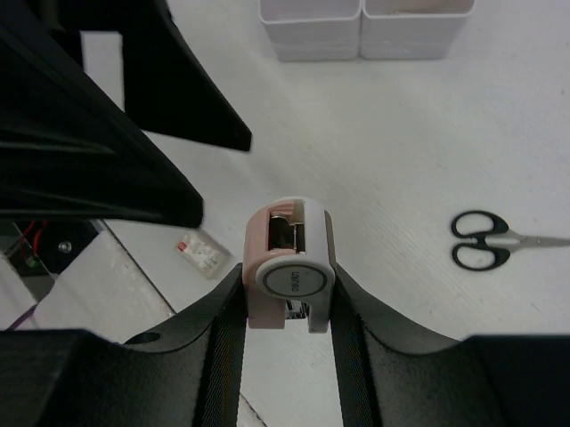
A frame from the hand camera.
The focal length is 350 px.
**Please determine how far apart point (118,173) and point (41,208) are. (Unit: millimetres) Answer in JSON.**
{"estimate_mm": 28}

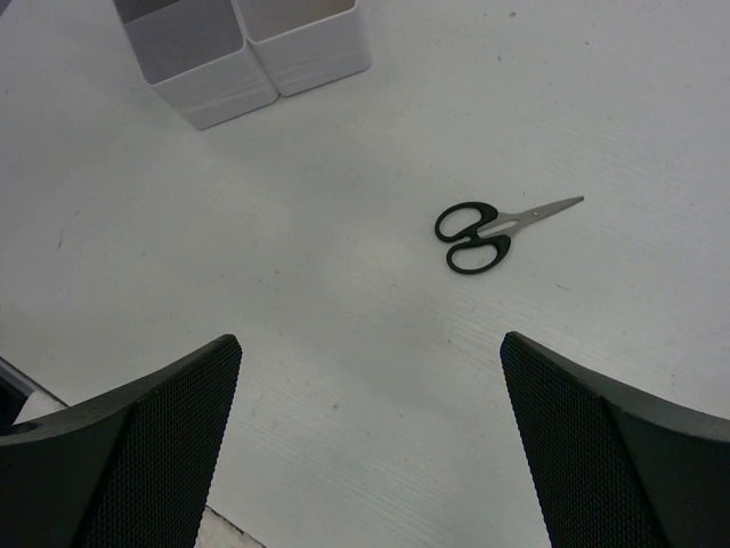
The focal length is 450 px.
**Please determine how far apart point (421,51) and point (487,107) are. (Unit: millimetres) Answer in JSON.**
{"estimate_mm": 86}

